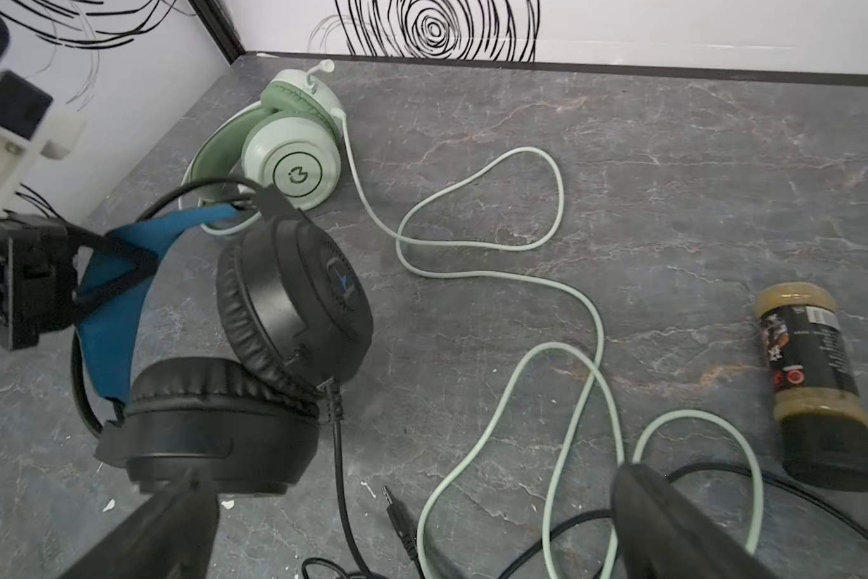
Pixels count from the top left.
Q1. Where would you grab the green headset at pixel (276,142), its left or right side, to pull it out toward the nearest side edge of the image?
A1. left

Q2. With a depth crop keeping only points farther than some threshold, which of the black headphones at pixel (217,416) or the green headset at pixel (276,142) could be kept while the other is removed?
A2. the green headset

